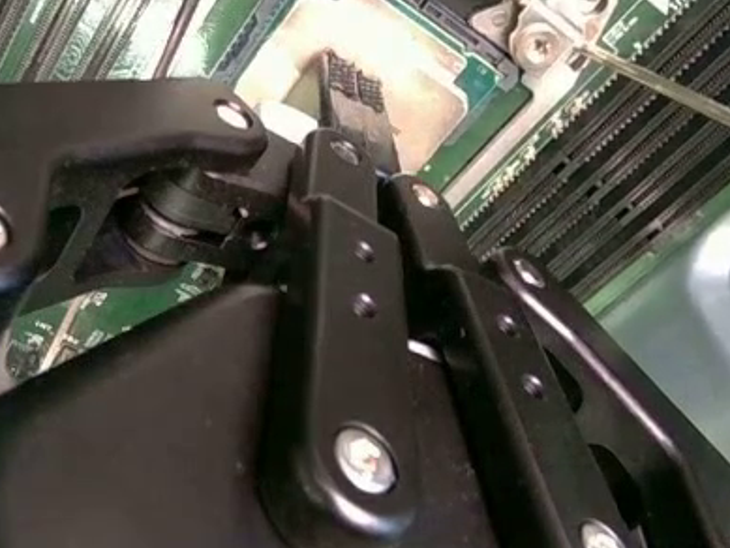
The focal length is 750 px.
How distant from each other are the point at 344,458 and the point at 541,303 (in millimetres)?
66

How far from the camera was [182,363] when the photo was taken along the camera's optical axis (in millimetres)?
75

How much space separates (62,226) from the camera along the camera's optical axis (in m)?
0.095

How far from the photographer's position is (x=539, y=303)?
125 millimetres

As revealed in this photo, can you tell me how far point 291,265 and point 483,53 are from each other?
0.252 feet

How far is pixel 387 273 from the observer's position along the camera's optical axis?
0.100 m

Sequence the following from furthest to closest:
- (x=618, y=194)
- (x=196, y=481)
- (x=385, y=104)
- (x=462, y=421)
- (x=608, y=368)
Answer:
(x=618, y=194), (x=385, y=104), (x=608, y=368), (x=462, y=421), (x=196, y=481)

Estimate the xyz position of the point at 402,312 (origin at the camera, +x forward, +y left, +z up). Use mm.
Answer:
(94, -4, -5)

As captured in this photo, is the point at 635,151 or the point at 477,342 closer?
the point at 477,342

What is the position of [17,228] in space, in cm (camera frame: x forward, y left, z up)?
(7.1, 3.5, 0.5)

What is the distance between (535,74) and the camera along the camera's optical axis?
155 millimetres

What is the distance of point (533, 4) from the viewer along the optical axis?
14.4cm

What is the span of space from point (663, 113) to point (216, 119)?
3.92 inches

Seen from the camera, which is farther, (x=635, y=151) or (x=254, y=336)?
(x=635, y=151)

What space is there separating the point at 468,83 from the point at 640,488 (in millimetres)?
83

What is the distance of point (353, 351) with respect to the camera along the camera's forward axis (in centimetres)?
8.1

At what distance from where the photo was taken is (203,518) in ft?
0.206

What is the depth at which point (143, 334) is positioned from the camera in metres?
0.077

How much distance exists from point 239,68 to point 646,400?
0.097 metres

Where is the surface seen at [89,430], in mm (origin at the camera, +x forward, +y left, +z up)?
(63, 24, -13)

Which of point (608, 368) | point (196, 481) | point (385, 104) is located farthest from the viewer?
point (385, 104)

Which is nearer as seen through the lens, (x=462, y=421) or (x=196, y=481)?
(x=196, y=481)

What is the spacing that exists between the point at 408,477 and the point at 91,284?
0.193 ft
